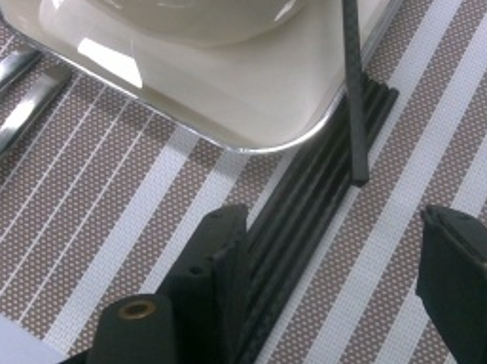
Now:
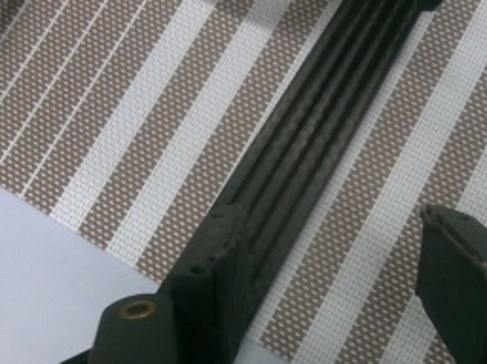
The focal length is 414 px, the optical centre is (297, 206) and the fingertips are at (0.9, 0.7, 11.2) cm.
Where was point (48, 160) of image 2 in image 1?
[43, 290]
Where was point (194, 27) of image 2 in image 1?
[169, 175]
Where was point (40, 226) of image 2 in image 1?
[34, 350]
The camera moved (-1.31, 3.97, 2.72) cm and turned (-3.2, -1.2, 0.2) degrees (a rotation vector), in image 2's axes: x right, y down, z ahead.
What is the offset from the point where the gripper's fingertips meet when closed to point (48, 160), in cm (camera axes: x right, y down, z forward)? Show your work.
Same point in image 1: (43, 290)
Lens distortion: small
With the camera's turn undone = (43, 290) rotated by (3.2, 1.2, -0.2) degrees = (57, 266)
Disparity in y = 266 - 160 = 106 px
Pixels from centre = 266 - 206 = 60 px
Depth = (focal length * move down - pixels from centre * move ahead) / disparity = (414 * 3.97 - 60 * 2.72) / 106 = (1643.58 - 163.2) / 106 = 1480.38 / 106 = 14.0 cm
Right of the camera = (x - centre x) * depth / focal length = (48 - 297) * 14.0 / 414 = -8.4 cm
Down from the camera = (y - centre y) * depth / focal length = (160 - 206) * 14.0 / 414 = -1.6 cm
From the fingertips = (right, down, depth) - fingertips = (-8.4, -1.6, 14.0) - (0.9, 0.7, 11.2) = (-9.3, -2.3, 2.8) cm
Between the fingers? no
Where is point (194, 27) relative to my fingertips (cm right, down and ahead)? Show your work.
Same point in image 1: (169, 175)
Lens distortion: small
With the camera's turn undone = (169, 175) rotated by (3.2, 1.2, -0.2) degrees = (178, 152)
Disparity in y = 152 - 27 = 125 px
Pixels from centre = 152 - 206 = -54 px
Depth = (focal length * move down - pixels from centre * move ahead) / disparity = (414 * 3.97 - (-54) * 2.72) / 125 = (1643.58 - (-146.88)) / 125 = 1790.46 / 125 = 14.3 cm
Right of the camera = (x - centre x) * depth / focal length = (194 - 297) * 14.3 / 414 = -3.6 cm
Down from the camera = (y - centre y) * depth / focal length = (27 - 206) * 14.3 / 414 = -6.2 cm
From the fingertips = (right, down, depth) - fingertips = (-3.6, -6.2, 14.3) - (0.9, 0.7, 11.2) = (-4.5, -6.9, 3.1) cm
Between the fingers? no
